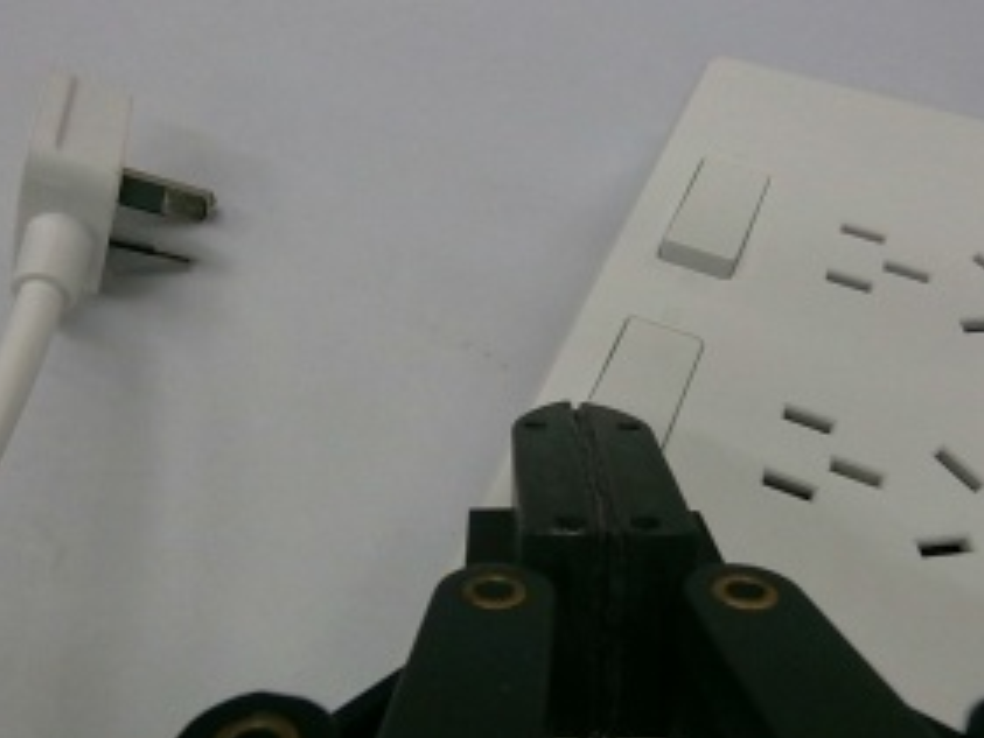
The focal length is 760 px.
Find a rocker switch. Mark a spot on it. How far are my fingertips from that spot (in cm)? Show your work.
Where the fingertips would meet: at (570, 463), depth ≈ 11.2 cm
Rocker switch: at (653, 372), depth ≈ 12.6 cm
Ahead = object depth − fingertip depth = 12.6 − 11.2 = 1.4 cm
Right of the fingertips ≈ 1.5 cm
Down from the fingertips ≈ -1.4 cm
Total distance = √(ahead² + right² + down²) = √(1.4² + 1.5² + (-1.4)²) = 2.5 cm
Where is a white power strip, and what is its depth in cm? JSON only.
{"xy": [891, 369], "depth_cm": 12.6}
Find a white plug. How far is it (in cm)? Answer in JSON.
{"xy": [82, 148], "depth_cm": 14.3}
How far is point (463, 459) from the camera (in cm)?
14.6
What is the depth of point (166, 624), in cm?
13.0
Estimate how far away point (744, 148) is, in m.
0.153
